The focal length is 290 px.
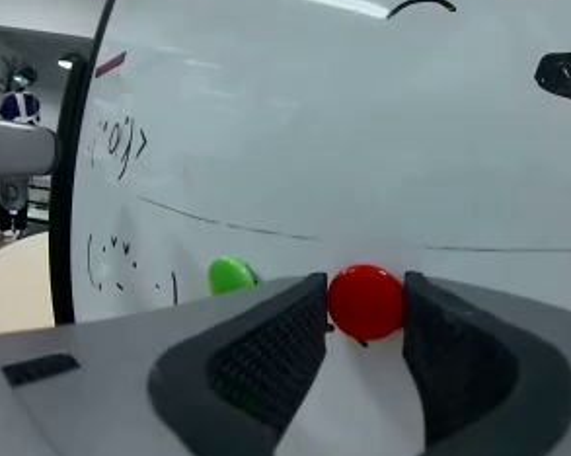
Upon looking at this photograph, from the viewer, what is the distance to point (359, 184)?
0.114 meters

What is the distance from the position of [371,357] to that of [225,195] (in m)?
0.102

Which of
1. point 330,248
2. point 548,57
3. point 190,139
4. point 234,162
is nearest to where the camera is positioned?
point 548,57

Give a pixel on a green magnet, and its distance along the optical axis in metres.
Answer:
[228, 275], 0.151 metres

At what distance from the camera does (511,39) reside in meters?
0.069

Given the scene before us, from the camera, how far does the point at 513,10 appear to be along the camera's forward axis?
6.6 centimetres

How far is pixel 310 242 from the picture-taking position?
0.131 meters

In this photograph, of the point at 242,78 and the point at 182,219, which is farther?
the point at 182,219

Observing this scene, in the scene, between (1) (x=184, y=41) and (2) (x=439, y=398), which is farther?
(1) (x=184, y=41)

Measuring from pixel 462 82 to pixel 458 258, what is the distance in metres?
0.065

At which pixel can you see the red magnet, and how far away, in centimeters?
[367,303], 11.4 centimeters

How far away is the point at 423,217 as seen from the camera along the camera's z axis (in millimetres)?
101

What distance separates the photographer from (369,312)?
0.115 m

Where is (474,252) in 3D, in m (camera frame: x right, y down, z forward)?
(0.064, 0.012, 0.092)

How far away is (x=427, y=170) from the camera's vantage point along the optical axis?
97 millimetres

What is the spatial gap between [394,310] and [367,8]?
128 millimetres

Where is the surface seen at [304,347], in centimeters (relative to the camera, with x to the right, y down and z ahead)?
(0.6, 4.3, 11.1)

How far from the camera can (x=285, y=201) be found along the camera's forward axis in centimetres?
13.6

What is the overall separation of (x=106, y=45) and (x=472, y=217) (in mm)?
344
